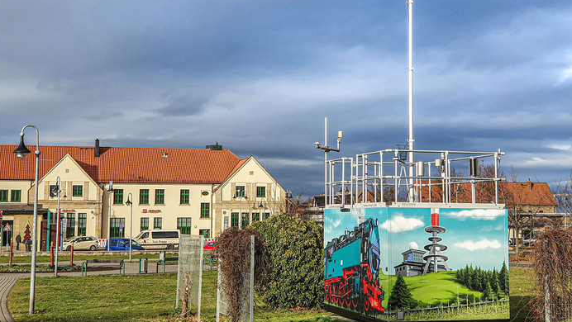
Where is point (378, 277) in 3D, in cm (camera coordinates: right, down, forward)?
(210, 266, 1362)

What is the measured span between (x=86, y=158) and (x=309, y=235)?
185 ft

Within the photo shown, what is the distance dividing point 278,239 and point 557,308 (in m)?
8.95

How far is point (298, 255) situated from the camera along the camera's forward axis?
1771cm

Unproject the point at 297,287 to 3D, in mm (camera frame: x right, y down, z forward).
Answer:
(328, 3722, 17590)

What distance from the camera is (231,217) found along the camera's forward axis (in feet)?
220

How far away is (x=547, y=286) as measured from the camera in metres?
10.5

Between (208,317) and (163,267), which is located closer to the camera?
(208,317)

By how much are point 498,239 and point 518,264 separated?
76.1 feet

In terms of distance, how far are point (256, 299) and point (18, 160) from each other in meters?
55.0

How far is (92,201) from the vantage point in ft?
210

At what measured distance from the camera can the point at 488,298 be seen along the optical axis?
13.5m

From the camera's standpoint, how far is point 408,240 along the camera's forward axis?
13462mm

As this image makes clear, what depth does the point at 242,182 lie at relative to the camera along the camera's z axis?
6634 centimetres

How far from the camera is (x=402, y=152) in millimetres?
14098

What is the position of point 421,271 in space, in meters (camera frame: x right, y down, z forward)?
(3.05, 2.48, 13.42)

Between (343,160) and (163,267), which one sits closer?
(343,160)

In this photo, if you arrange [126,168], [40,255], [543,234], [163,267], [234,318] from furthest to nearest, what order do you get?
[126,168] → [40,255] → [163,267] → [234,318] → [543,234]

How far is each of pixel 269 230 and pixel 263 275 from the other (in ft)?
18.0

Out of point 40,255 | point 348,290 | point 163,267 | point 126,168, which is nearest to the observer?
point 348,290

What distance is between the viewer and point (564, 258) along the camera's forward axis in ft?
33.6

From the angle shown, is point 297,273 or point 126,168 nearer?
point 297,273

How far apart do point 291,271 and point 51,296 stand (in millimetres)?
9158
